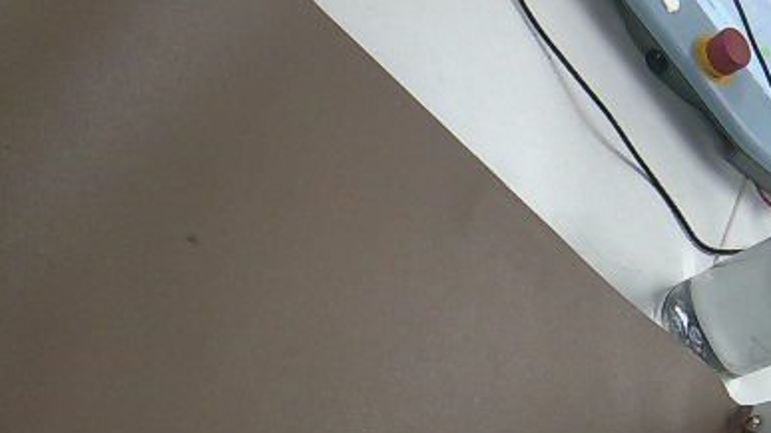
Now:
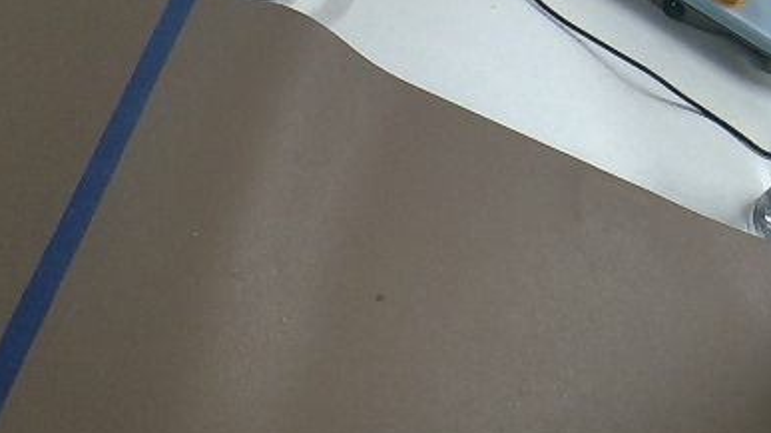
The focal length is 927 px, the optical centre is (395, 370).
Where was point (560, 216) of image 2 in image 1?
[444, 222]
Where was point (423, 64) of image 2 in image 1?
[371, 16]
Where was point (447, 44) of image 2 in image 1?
[406, 6]
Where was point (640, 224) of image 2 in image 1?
[530, 263]
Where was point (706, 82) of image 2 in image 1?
[663, 149]
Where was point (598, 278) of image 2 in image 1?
[462, 305]
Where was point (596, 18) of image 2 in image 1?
[575, 41]
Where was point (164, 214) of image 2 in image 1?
out of view
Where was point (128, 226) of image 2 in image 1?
out of view
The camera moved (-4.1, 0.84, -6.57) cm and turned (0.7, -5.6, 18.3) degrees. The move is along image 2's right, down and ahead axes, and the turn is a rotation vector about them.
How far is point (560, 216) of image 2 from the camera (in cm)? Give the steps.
Match in image 1: (444, 222)
Lens distortion: small
With the camera's turn undone = (444, 222) rotated by (-0.7, 5.6, -18.3) degrees = (486, 210)
Disparity in x = 486 - 560 = -74 px
Pixels from centre = 486 - 395 = 91 px
Depth = (focal length · move right - pixels from centre · move ahead) / disparity = (927 · (-4.1) - 91 · (-6.57)) / (-74) = (-3800.7 - (-597.87)) / (-74) = -3202.83 / (-74) = 43.3 cm
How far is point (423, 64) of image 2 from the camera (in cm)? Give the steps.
Match in image 1: (371, 16)
Lens distortion: small
With the camera's turn undone = (371, 16) rotated by (-0.7, 5.6, -18.3) degrees = (353, 41)
Disparity in x = 353 - 423 = -70 px
Pixels from centre = 353 - 395 = -42 px
Depth = (focal length · move right - pixels from centre · move ahead) / disparity = (927 · (-4.1) - (-42) · (-6.57)) / (-70) = (-3800.7 - 275.94) / (-70) = -4076.64 / (-70) = 58.2 cm
